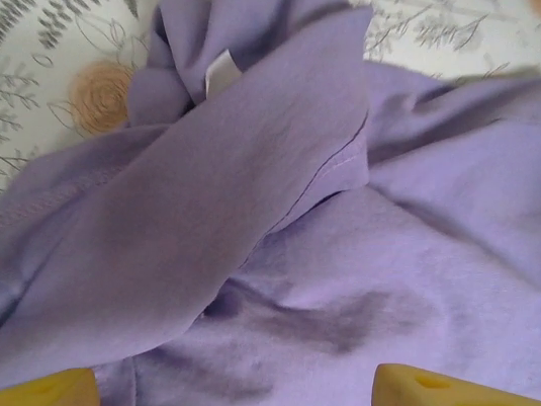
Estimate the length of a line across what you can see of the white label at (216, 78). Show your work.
Physical size ≈ 1.7 cm
Endpoints: (205, 90), (233, 62)
Size in pixels = √((233 - 205)² + (90 - 62)²) = 40 px
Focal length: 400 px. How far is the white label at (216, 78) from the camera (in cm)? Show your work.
Distance = focal length × physical size / size in pixels = 400 × 1.7 / 40 = 17.0 cm
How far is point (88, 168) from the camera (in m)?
0.161
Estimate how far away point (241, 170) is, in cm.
15.0
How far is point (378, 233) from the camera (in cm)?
16.6
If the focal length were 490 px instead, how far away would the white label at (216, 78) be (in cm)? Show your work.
Distance = focal length × physical size / size in pixels = 490 × 1.7 / 40 = 20.8 cm
